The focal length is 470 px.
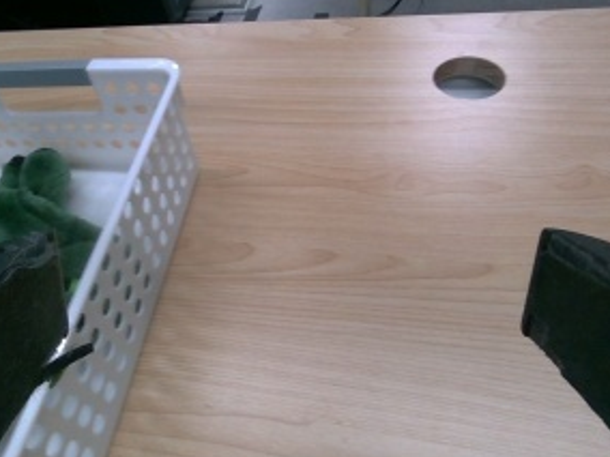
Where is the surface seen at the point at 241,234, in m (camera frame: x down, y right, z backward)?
(0.004, -0.040, -0.292)

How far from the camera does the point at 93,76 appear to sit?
26.8 cm

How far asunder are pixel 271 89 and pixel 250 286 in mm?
179

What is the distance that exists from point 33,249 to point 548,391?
0.755 feet

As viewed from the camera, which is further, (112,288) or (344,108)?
(344,108)

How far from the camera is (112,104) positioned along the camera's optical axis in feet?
0.927

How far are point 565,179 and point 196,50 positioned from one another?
31.2cm

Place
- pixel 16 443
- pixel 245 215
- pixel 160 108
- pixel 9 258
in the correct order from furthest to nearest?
pixel 245 215, pixel 160 108, pixel 16 443, pixel 9 258

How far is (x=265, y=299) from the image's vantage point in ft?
0.868

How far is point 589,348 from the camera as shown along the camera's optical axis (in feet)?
0.259

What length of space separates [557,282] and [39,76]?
0.978ft

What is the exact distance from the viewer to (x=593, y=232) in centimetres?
27.5

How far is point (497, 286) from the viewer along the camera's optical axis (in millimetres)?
260

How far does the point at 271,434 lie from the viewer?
22.3cm

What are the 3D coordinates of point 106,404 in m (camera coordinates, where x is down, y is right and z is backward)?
(0.084, -0.095, -0.215)

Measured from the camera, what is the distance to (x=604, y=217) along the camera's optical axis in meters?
0.280

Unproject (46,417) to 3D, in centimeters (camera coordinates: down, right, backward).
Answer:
(7.3, -10.0, -17.1)

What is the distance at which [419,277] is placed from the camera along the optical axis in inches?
10.47

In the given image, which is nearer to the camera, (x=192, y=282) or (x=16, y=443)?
(x=16, y=443)

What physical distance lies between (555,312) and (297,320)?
0.593ft

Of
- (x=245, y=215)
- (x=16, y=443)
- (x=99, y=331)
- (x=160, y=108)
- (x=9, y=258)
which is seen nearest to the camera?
(x=9, y=258)

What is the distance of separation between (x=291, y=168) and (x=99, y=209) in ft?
0.443

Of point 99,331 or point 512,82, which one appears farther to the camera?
point 512,82
